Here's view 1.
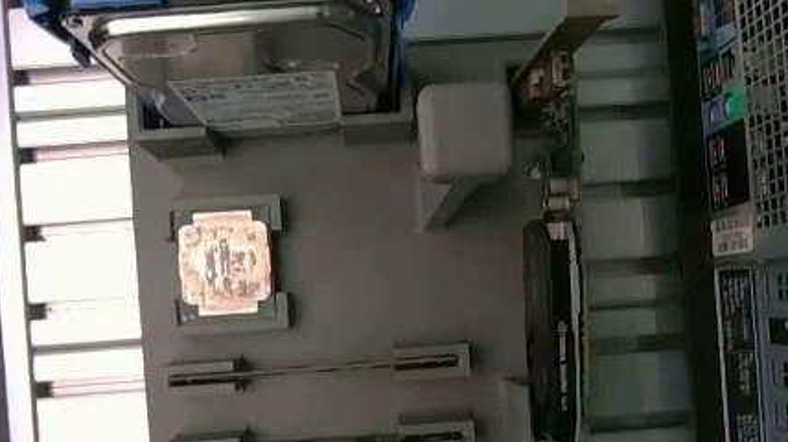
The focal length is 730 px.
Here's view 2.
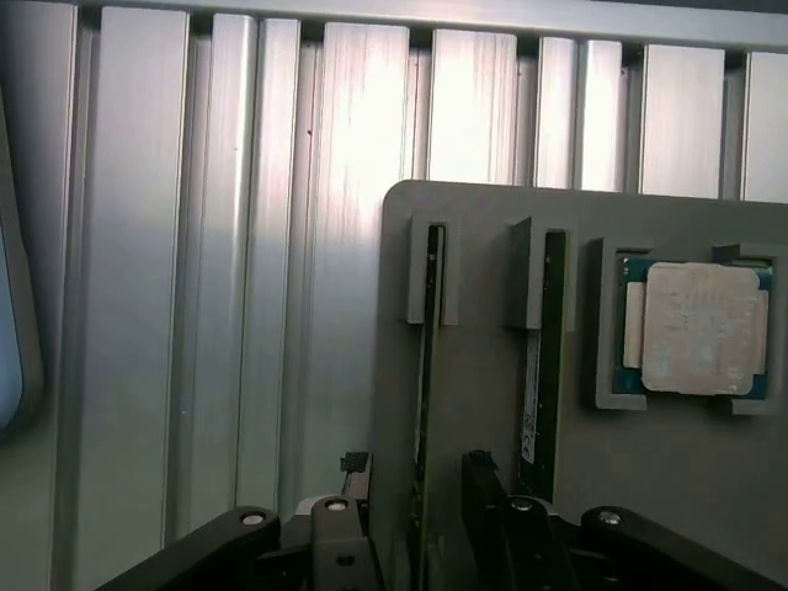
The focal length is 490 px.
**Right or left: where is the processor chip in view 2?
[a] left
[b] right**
b

